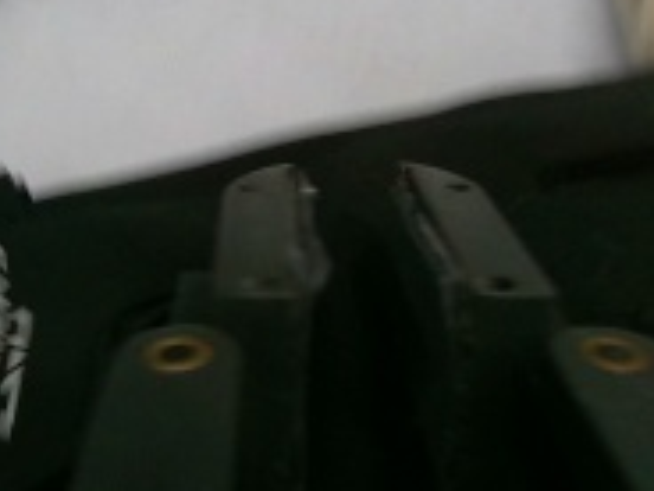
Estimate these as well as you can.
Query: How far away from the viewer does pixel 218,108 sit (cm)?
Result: 17.7 cm
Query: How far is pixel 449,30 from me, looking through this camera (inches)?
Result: 7.6 in
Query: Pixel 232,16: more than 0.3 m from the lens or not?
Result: nope
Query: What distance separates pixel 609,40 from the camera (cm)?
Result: 19.5 cm
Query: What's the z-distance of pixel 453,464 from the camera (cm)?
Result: 7.9 cm
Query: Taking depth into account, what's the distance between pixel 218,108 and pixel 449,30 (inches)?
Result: 2.5 in
